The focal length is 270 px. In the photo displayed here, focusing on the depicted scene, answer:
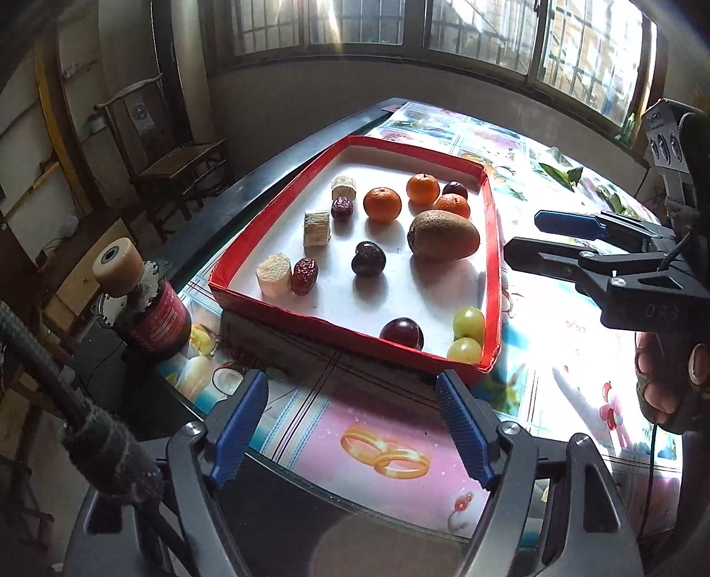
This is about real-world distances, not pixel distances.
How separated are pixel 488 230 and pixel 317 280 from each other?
0.167 m

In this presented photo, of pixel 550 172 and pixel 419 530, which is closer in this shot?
pixel 419 530

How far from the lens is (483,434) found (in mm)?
70

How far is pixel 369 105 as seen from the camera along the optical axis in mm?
1165

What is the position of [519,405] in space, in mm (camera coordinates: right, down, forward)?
(115, 72, 153)

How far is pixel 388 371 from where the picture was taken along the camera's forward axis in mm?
170

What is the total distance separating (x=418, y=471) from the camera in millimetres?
130

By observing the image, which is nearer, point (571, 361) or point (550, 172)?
point (571, 361)

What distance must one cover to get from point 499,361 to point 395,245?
0.131 meters

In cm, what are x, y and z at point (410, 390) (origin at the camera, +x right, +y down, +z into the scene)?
(3.6, 5.6, 16.2)

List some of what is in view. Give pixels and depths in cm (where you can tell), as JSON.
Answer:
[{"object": "dark cherry", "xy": [367, 258], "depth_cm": 19.8}, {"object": "red date", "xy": [342, 209], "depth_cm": 24.0}, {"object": "dark plum", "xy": [455, 190]}, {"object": "patterned tablecloth", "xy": [555, 311], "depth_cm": 20.0}, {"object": "red-rimmed tray", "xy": [271, 218], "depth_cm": 23.7}, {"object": "kiwi", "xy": [444, 235], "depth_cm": 19.5}]

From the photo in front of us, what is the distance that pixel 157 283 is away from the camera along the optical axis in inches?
5.74

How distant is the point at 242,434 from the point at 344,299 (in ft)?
0.434

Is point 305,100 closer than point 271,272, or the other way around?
point 271,272

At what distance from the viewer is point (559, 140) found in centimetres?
87.7

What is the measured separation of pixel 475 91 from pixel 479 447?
56.30 inches

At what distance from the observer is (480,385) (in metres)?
0.164

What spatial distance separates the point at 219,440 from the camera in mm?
67
